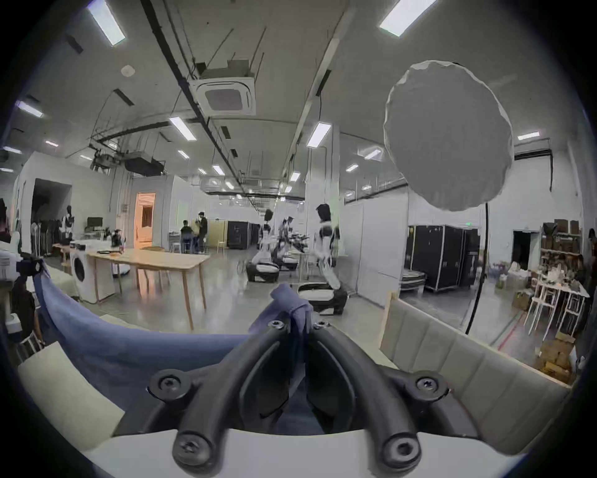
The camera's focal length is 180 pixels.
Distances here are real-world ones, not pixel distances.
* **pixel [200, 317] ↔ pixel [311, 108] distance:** 5.77 m
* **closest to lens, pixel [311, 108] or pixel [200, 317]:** pixel [200, 317]
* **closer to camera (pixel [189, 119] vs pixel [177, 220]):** pixel [189, 119]
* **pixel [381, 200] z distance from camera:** 2.65 m
